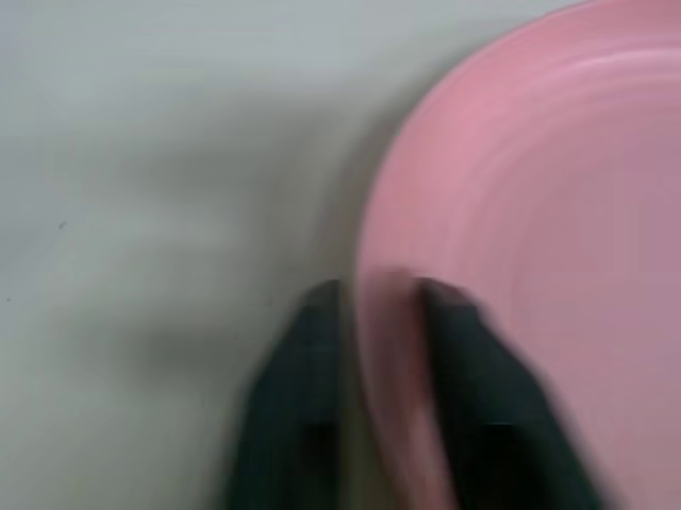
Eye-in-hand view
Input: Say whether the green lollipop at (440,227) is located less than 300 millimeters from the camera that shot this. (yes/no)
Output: No green lollipop in view, so I can't say.
Input: i need the depth for the spot at (509,48)
A rough figure will do.
Output: The spot at (509,48) sits about 128 millimeters away.
Input: Looking at this photo, what's the depth of the spot at (130,418)? A rough figure will do.
Output: Somewhere near 99 millimeters.
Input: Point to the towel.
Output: The camera can't see the towel from here.
Input: Locate the pink plate with one point.
Output: (532,235)
